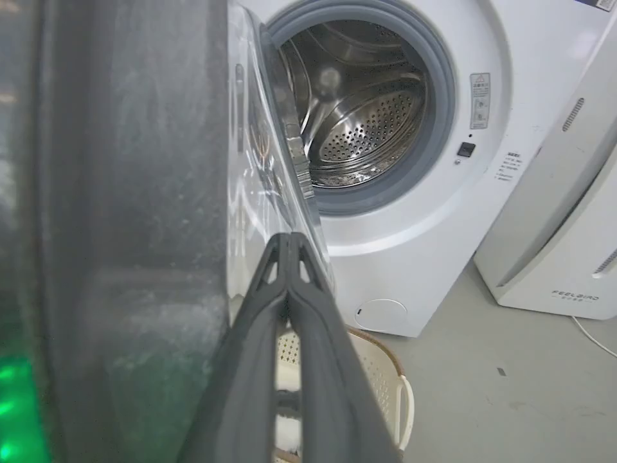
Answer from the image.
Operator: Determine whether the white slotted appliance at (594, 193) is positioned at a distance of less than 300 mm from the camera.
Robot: nope
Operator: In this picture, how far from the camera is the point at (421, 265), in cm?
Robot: The z-distance from the camera to the point at (421, 265) is 62.3 cm.
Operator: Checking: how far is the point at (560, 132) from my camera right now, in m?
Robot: From where the picture was taken, the point at (560, 132) is about 0.769 m away.
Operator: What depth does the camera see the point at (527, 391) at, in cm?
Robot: The point at (527, 391) sits 73.1 cm from the camera.
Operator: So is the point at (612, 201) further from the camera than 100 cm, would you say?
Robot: nope
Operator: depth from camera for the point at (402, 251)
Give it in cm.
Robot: The distance from the camera to the point at (402, 251) is 60.4 cm.
